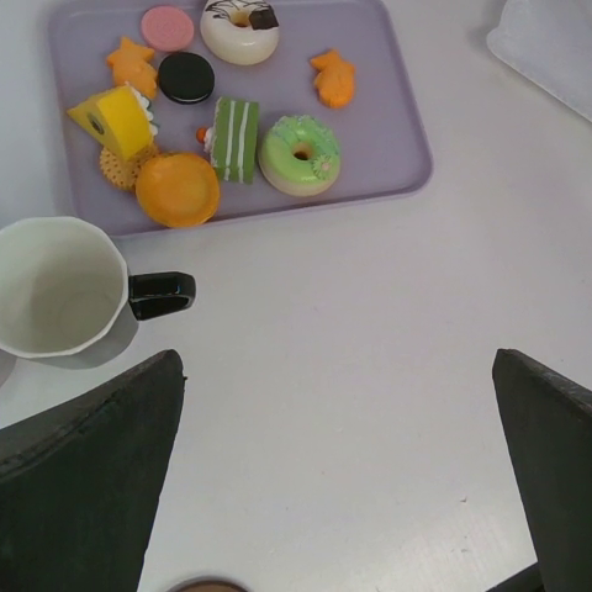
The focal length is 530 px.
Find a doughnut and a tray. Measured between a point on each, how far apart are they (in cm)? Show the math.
Doughnut: at (234, 42), depth ≈ 45.0 cm
Tray: at (386, 157), depth ≈ 48.5 cm
Gap across the image ≈ 15.9 cm
Depth gap = 48.5 − 45.0 = 3.5 cm
Distance = √(gap across the image² + depth gap²) = √(15.9² + 3.5²) = 16.3 cm
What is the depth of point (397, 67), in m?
0.509
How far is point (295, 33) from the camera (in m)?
0.494
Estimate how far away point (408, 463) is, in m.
0.426
